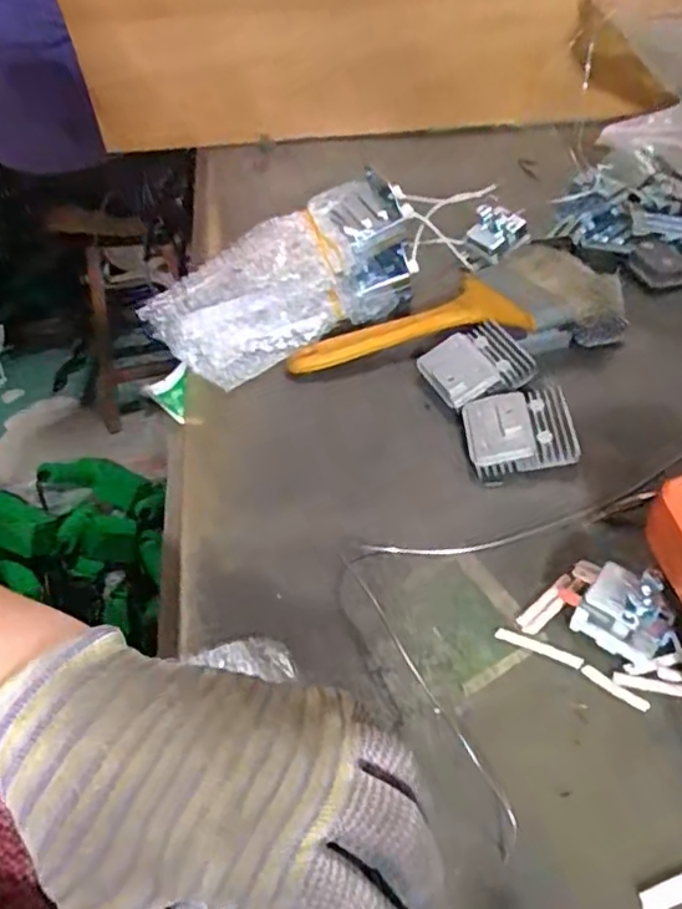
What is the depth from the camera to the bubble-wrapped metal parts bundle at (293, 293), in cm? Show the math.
Edge pixels: (150, 332), (404, 213)
True span across the view ≈ 17.8 cm
Span in pixels = √((404 - 150)² + (332 - 213)²) = 280 px
Focal length ≈ 710 px
Distance from the camera = focal length · true span / span in pixels = 710 · 17.8 / 280 = 45.1 cm
